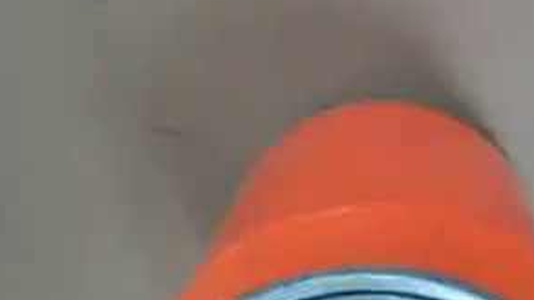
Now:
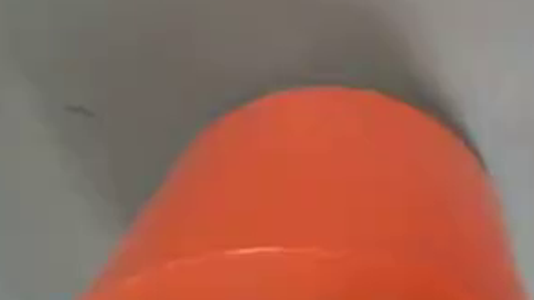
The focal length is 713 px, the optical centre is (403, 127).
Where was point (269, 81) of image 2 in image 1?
[325, 100]
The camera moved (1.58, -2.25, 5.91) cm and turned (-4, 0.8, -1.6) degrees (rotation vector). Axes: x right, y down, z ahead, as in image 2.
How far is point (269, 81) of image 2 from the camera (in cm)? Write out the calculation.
Match in image 1: (325, 100)
Lens distortion: small
Corrected for the turn = (325, 100) rotated by (4, -0.8, 1.6) degrees = (316, 48)
Shift in x = 316 - 269 = 47 px
Pixels from centre = 316 - 403 = -87 px
Depth = (focal length · move right - pixels from centre · move ahead) / shift = (713 · 1.58 - (-87) · 5.91) / 47 = (1126.54 - (-514.17)) / 47 = 1640.71 / 47 = 34.9 cm
